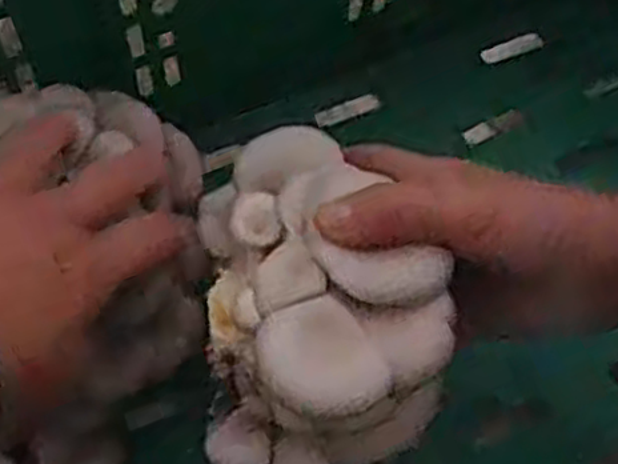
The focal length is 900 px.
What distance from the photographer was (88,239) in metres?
0.341

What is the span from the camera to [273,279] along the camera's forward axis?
32.5 centimetres

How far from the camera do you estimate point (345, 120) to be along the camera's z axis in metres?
0.546

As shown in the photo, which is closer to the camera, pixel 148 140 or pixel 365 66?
pixel 148 140

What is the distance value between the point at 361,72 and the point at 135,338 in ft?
0.776

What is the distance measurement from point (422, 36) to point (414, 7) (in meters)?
0.019

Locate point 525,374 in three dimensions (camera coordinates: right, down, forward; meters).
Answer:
(0.109, 0.072, 0.465)

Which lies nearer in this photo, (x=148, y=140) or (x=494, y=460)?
(x=148, y=140)

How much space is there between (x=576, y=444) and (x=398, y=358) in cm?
17.0

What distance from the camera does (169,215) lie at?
39.5 centimetres

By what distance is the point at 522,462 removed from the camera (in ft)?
1.494

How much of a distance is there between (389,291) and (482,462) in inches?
7.09

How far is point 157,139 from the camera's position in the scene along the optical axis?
402 millimetres

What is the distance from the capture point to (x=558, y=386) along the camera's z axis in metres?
0.454

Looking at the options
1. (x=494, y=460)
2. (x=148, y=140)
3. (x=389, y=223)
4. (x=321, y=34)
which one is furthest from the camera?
(x=321, y=34)

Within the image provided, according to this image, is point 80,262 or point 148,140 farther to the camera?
point 148,140

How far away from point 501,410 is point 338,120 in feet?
0.635

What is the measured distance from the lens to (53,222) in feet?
1.084

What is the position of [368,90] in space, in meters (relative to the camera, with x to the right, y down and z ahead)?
(0.036, -0.086, 0.549)

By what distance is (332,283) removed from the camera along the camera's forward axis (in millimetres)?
324

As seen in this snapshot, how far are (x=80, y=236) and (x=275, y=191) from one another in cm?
7.7

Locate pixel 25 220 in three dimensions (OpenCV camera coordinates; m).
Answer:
(-0.103, -0.004, 0.326)

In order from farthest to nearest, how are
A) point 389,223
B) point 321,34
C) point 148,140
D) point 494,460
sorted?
point 321,34
point 494,460
point 148,140
point 389,223
